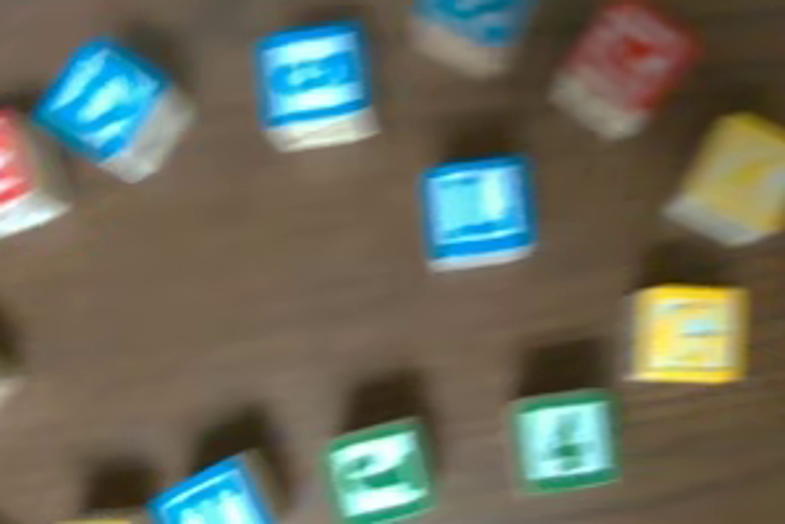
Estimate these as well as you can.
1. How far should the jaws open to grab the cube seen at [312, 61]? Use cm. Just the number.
3.5
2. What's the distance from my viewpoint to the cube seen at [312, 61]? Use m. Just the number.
0.277
